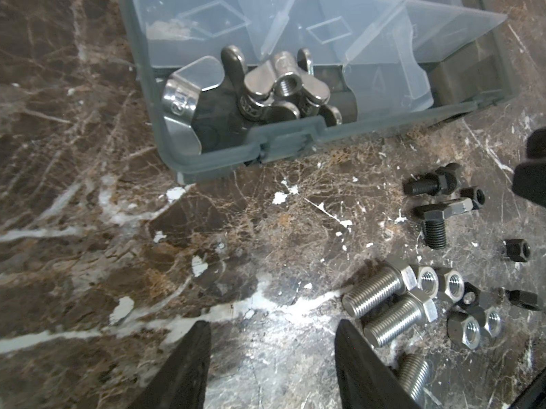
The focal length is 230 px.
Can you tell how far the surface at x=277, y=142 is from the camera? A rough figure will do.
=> It's 102 millimeters away.
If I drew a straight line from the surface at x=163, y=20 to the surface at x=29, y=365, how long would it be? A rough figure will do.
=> Somewhere around 148 millimeters.
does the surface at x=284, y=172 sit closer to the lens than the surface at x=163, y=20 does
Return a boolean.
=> false
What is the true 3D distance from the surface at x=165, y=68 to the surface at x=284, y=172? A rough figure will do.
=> 89 millimeters or so.
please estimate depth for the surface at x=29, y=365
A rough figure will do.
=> About 95 millimeters.
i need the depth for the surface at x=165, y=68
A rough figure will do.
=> Close to 125 millimeters.
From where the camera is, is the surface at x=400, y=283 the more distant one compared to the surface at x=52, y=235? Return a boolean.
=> true
